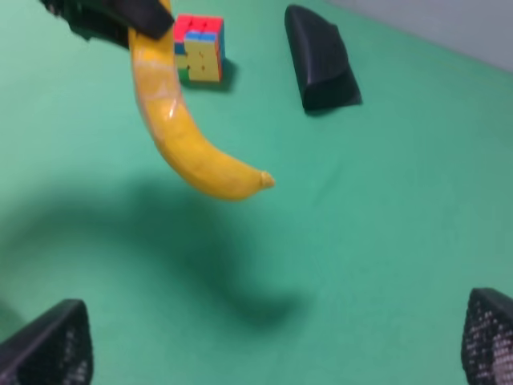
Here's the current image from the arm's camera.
Input: Which way is the banana seen at column 180, row 136, left or right of the gripper jaws? Tell me briefly.
Output: Going by the photo, left.
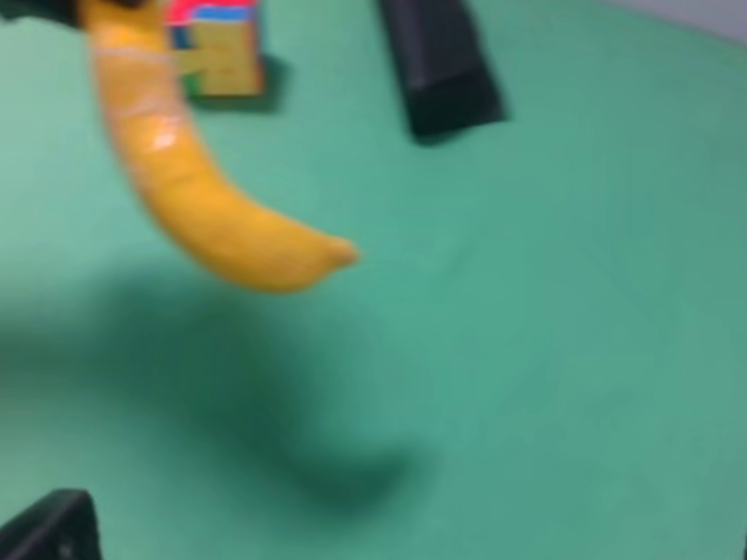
Input: Which way is the banana seen at column 182, row 180, left or right of the gripper jaws? Tell me briefly.
Output: Going by the photo, left.
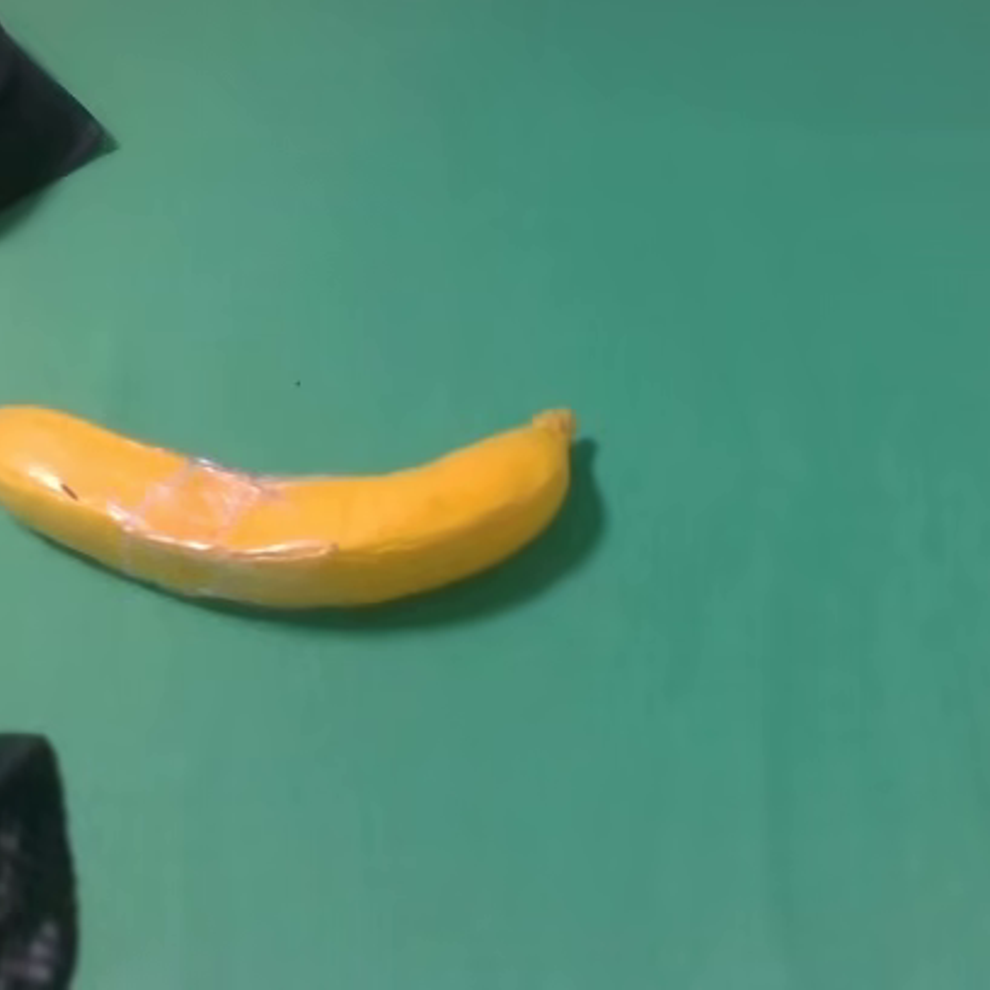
Input: Which way is the banana seen at column 269, row 514, left or right of the gripper jaws? Tell me briefly.
Output: Going by the photo, left.
